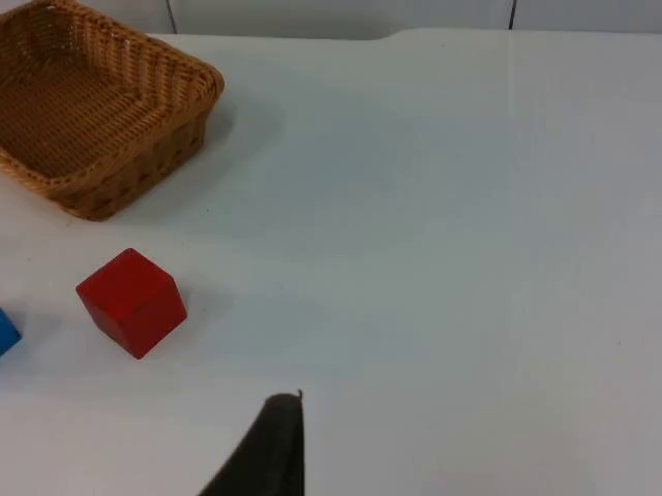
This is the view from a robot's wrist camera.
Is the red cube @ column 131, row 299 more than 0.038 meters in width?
yes
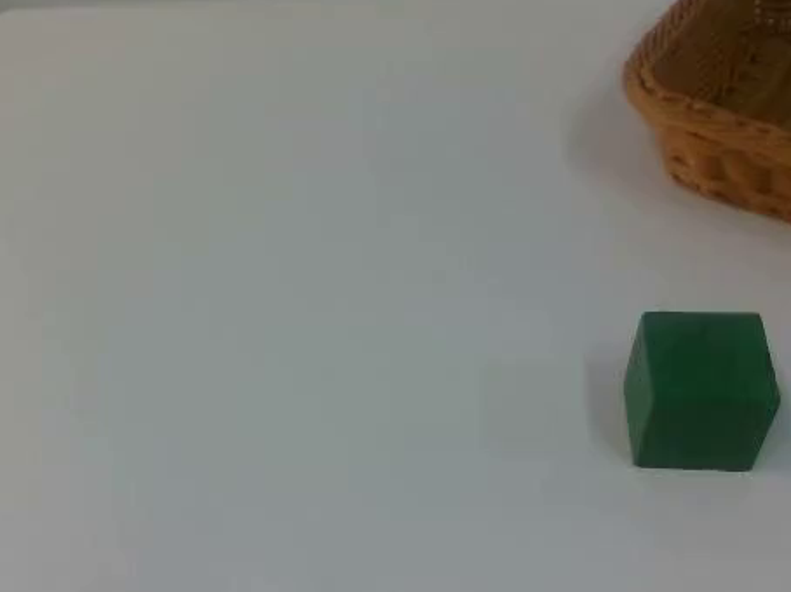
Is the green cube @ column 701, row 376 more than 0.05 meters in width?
yes
